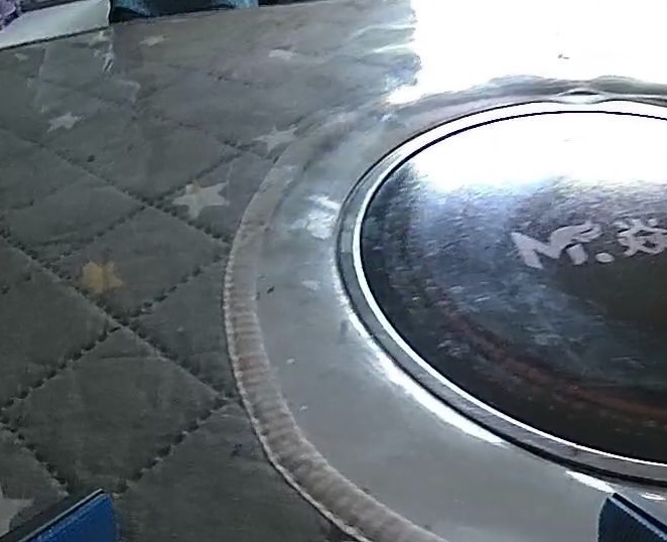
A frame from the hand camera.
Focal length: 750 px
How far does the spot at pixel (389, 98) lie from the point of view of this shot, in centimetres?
~38.6 centimetres

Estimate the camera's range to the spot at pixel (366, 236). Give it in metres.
~0.284 metres

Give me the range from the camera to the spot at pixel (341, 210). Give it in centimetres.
~30.0 centimetres

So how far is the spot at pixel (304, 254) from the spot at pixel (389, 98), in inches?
~5.7 inches

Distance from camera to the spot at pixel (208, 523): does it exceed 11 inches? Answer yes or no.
No

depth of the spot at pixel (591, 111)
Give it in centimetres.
~36.4 centimetres

